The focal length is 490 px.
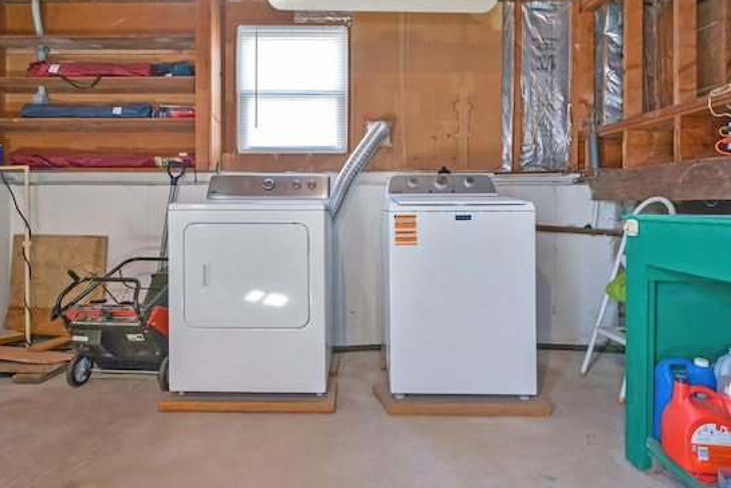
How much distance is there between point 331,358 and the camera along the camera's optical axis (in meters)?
2.94

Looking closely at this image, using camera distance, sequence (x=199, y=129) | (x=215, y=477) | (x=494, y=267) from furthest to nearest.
(x=199, y=129)
(x=494, y=267)
(x=215, y=477)

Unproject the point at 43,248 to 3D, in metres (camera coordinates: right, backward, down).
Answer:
(-2.14, -3.16, 0.03)

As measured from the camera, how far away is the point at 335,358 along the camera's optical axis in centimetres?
307

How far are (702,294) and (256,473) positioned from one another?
1.67 metres

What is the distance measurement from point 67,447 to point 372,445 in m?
1.19

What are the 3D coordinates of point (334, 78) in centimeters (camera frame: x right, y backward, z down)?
(-21, -329, -113)

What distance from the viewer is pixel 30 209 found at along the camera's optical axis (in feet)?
10.4

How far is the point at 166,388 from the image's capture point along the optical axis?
2464mm

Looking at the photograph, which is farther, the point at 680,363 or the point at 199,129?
the point at 199,129

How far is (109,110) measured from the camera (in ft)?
10.00

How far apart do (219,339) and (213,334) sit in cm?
4

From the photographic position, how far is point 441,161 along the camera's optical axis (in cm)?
331

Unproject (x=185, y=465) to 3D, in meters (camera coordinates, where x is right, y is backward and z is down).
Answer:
(-0.65, -1.77, 0.80)

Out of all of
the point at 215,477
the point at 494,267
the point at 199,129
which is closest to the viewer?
the point at 215,477

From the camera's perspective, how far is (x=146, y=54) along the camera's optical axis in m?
3.26

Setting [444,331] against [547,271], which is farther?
[547,271]

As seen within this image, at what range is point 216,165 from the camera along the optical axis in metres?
3.15

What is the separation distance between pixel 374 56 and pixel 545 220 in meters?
1.59

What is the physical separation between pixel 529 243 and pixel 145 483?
5.84 ft

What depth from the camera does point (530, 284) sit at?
2.23 m

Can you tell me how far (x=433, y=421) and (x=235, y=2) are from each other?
2.90 metres

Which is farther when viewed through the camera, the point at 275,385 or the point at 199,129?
the point at 199,129
